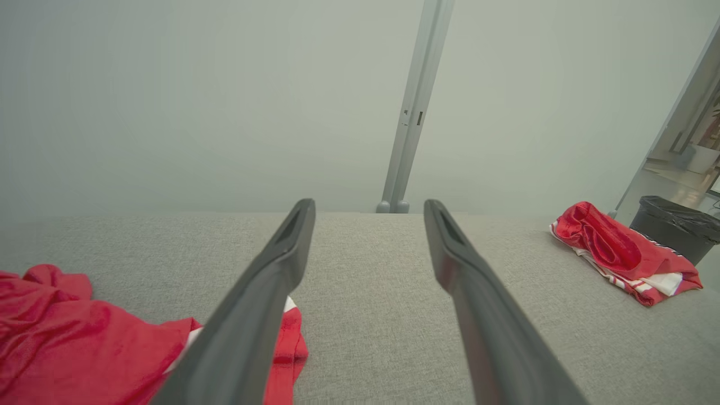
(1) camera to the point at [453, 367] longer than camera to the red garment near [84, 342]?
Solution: Yes.
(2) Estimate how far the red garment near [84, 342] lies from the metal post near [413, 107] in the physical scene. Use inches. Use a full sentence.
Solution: The straight-line distance between the metal post near [413, 107] and the red garment near [84, 342] is 27.7 in.
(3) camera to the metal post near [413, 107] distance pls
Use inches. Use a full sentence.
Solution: The camera is separated from the metal post near [413, 107] by 27.9 in.
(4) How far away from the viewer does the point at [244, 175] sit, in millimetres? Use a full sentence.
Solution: The z-distance from the camera to the point at [244, 175] is 674 mm.
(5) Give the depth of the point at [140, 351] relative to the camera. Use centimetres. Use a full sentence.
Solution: The point at [140, 351] sits 17.5 cm from the camera.
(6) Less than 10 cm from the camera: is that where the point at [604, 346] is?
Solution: No.
